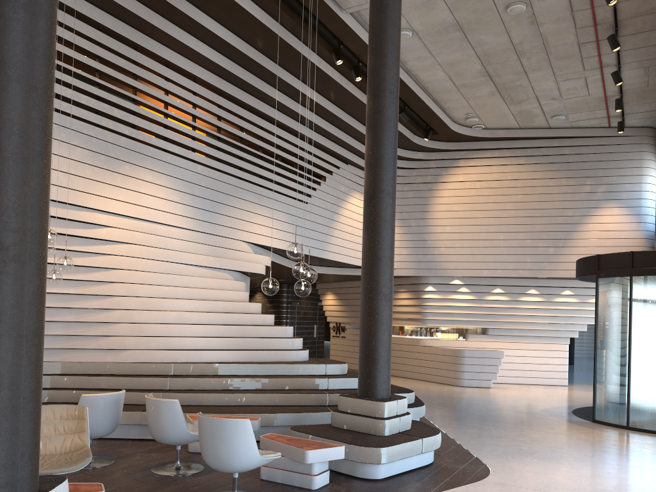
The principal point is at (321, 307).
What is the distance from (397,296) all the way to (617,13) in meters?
8.51

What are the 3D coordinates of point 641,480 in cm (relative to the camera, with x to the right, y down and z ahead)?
(334, 181, 589)

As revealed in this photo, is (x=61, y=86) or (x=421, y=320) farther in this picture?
(x=421, y=320)

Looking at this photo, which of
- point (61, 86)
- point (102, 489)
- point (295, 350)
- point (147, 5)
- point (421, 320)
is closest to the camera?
point (102, 489)

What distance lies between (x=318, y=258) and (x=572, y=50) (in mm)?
6133

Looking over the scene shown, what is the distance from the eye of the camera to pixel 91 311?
24.5 feet

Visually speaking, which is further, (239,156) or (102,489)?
(239,156)

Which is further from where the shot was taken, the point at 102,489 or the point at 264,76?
the point at 264,76

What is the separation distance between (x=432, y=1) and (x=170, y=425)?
22.3 feet

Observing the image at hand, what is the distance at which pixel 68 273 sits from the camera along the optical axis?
7175 mm

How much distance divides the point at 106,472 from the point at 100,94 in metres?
4.68

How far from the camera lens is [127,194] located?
7604mm

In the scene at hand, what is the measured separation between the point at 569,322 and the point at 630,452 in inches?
307

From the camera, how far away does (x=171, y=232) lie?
8.34 metres

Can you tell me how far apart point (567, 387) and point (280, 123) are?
9735mm

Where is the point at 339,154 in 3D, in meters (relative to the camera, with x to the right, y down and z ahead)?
(0.40, -3.40, 12.59)

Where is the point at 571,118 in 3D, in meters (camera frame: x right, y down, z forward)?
(5.52, -4.15, 12.46)

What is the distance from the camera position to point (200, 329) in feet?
26.7

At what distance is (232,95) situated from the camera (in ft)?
30.7

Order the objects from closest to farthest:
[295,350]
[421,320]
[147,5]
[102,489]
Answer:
[102,489] → [147,5] → [295,350] → [421,320]

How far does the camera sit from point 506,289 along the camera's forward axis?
14.2m

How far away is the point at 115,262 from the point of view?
752 centimetres

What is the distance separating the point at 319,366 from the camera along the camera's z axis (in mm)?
8352
